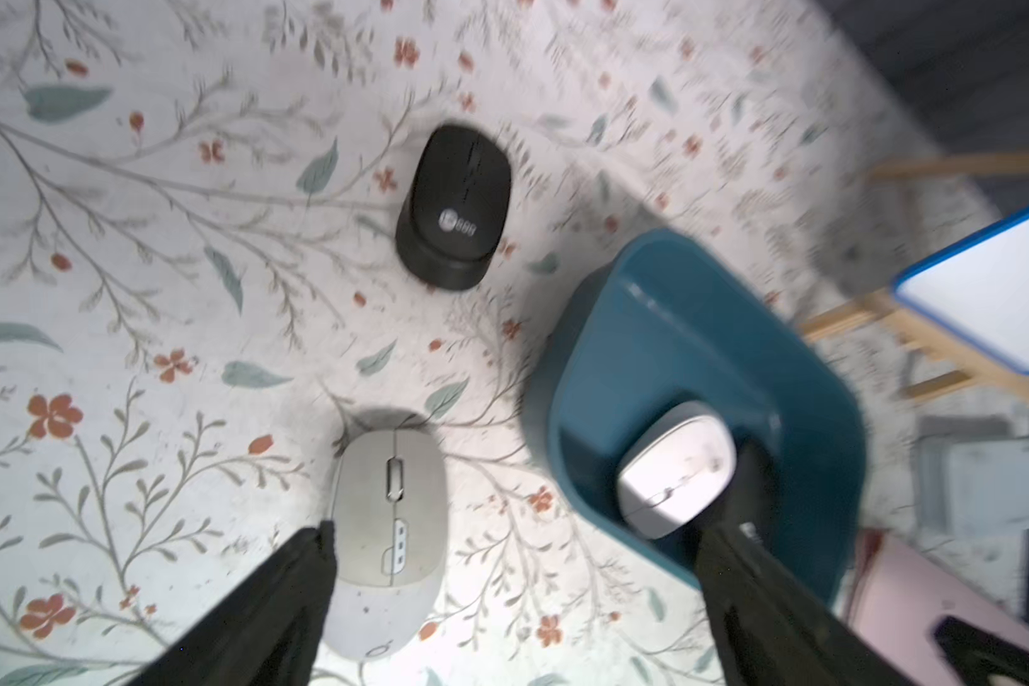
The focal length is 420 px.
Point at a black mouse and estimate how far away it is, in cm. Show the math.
Pixel: (455, 209)
Endpoints: (429, 283), (484, 135)
Apparent span = √((484 − 429)² + (283 − 135)²) = 158 px
Physical span ≈ 9.2 cm
Depth = focal length × physical span ÷ apparent span = 420 × 9.2 ÷ 158 = 24.5 cm
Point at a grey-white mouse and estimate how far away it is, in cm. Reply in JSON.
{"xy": [392, 485], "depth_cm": 20.9}
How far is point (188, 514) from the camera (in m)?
0.202
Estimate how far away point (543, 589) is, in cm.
26.6
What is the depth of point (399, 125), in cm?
26.1
